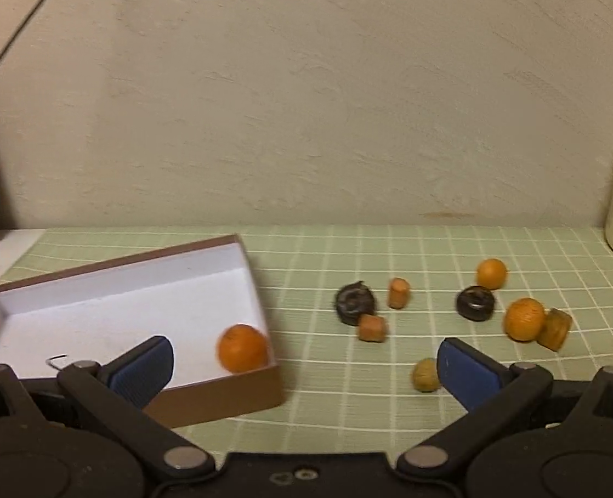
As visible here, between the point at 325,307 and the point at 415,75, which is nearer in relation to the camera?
the point at 325,307

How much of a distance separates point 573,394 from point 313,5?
469mm

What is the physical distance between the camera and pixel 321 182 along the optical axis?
52.9 centimetres

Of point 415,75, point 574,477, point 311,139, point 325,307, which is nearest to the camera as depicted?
point 574,477

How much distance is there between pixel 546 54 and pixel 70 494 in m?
0.555

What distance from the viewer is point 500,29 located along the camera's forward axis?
1.290 ft

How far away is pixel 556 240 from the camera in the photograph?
454 millimetres

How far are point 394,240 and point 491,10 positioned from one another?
31.0 centimetres

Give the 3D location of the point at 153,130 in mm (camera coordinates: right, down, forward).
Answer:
(-213, -164, 520)

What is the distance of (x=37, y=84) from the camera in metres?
0.499

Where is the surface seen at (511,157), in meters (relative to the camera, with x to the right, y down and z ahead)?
(0.266, -0.118, 0.471)

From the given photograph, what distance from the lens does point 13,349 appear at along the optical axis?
0.347m

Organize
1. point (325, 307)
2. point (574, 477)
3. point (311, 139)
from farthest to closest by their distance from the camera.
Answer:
point (311, 139) → point (325, 307) → point (574, 477)

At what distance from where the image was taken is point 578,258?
1.368ft

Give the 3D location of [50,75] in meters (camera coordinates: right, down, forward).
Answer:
(-0.392, -0.262, 0.489)

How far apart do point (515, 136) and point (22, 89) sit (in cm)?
73.8

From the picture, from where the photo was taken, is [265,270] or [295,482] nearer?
[295,482]

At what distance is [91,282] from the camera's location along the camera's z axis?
41.3 centimetres

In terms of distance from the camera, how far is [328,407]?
0.942 feet

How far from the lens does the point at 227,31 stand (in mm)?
443

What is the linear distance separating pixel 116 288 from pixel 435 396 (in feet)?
1.147

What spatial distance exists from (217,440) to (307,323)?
0.144 metres

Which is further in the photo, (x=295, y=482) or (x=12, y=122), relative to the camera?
(x=12, y=122)
